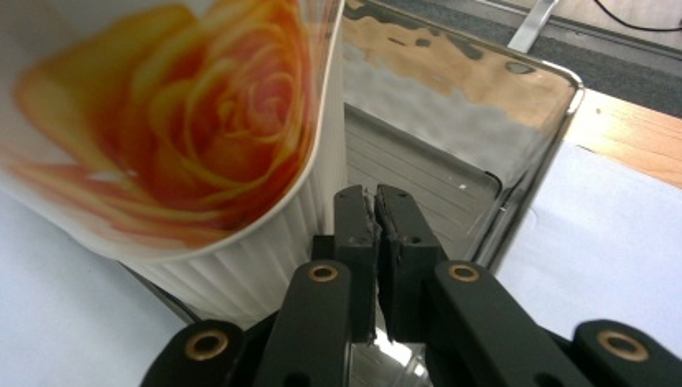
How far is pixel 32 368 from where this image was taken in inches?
6.28

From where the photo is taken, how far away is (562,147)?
0.217 m

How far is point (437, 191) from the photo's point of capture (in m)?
0.201

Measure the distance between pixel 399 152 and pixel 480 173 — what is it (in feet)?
0.156

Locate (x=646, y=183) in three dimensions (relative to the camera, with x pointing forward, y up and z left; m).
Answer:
(0.201, 0.006, -0.172)

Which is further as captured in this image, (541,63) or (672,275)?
(672,275)

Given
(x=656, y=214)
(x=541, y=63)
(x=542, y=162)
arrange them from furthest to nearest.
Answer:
(x=656, y=214) > (x=541, y=63) > (x=542, y=162)

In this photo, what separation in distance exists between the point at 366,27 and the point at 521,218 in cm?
12.4

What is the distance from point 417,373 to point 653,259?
5.26 inches

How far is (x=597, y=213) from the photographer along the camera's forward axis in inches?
7.60

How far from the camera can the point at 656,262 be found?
0.585 feet

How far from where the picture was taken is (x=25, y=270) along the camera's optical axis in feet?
0.600

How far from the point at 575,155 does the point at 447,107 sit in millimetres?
89

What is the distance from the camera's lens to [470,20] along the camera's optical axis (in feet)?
4.335

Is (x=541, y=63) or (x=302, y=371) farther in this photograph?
(x=541, y=63)

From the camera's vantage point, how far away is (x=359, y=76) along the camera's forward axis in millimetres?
212

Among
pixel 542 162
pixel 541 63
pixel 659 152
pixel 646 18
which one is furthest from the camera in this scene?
pixel 646 18

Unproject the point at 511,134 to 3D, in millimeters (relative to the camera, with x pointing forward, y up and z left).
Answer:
(178, 29, -85)

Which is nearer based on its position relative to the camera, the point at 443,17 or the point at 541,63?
the point at 541,63

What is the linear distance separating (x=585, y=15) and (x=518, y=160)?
4.981ft

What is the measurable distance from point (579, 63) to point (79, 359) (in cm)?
145.2

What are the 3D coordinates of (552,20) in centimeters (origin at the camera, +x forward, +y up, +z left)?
(129.1, 62.6, -76.6)

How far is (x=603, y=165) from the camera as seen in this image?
0.209 m
